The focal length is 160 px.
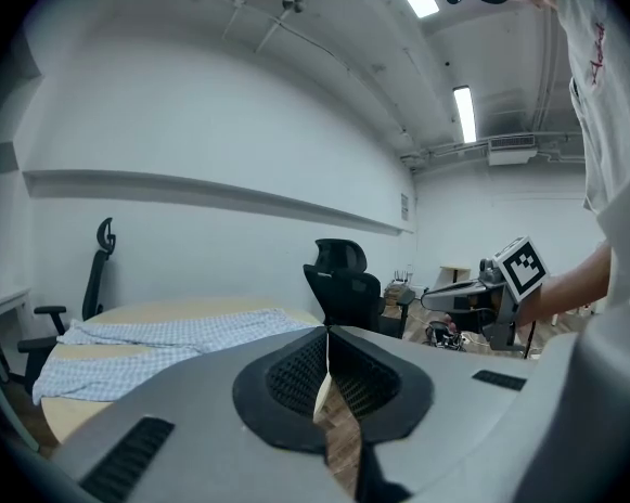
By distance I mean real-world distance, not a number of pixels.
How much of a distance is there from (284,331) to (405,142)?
11.887 feet

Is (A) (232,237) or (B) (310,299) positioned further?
(B) (310,299)

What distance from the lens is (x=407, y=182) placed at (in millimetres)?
3274

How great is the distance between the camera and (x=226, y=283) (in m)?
1.237

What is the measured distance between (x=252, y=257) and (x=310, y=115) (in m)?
1.659

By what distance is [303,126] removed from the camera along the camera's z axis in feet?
4.837

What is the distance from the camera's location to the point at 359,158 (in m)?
2.096

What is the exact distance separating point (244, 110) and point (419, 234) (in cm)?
405.9

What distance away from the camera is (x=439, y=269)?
311.6 centimetres

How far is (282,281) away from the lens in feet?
5.162

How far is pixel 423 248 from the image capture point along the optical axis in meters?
3.436

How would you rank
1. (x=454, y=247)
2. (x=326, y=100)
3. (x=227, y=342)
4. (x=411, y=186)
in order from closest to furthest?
(x=227, y=342) → (x=326, y=100) → (x=454, y=247) → (x=411, y=186)

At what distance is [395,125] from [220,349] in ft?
11.038

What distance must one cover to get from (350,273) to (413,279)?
3634 mm

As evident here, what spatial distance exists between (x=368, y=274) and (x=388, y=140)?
123.75 inches

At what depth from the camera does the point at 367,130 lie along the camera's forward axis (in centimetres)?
222.4

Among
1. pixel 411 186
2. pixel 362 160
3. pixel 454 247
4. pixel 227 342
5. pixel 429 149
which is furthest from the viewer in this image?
pixel 411 186

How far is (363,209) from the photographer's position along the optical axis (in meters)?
2.152

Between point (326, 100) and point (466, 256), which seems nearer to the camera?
point (326, 100)

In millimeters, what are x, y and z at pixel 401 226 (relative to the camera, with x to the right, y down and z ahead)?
(1734, -508, 3007)

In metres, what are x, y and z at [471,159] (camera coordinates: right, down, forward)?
(3.514, -2.080, 2.483)

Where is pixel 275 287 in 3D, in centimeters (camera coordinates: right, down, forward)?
(-37.0, 34.4, 152.7)

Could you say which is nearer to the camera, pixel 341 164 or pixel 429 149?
pixel 341 164
